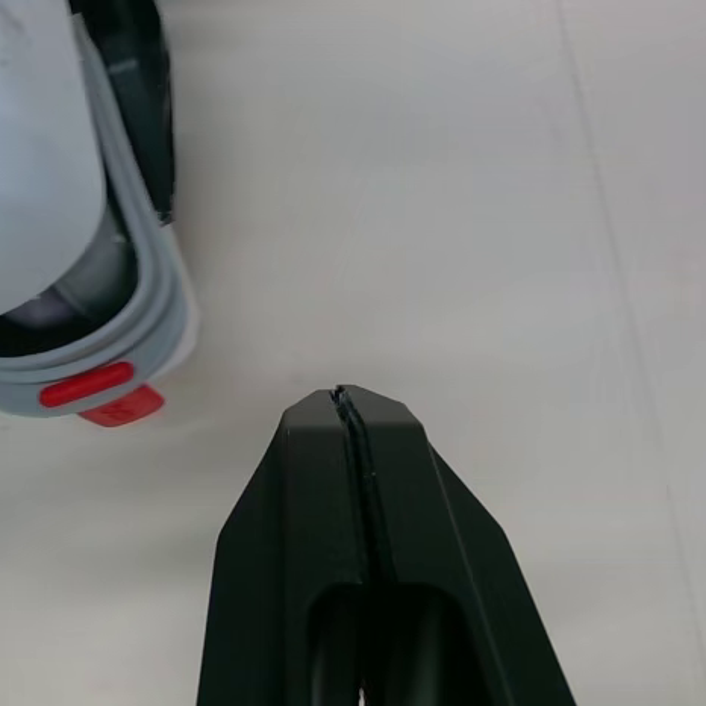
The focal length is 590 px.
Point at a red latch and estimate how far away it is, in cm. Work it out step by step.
Position in the image: (87, 385)
Endpoints: (39, 400), (134, 368)
Span in pixels = sqrt((134 - 39)**2 + (400 - 368)**2) = 100 px
Real span ~ 1.9 cm
Depth = focal length * real span / span in pixels = 590 * 1.9 / 100 = 11.2 cm
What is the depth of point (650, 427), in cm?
20.6
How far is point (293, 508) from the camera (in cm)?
6.3
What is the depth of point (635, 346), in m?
0.212
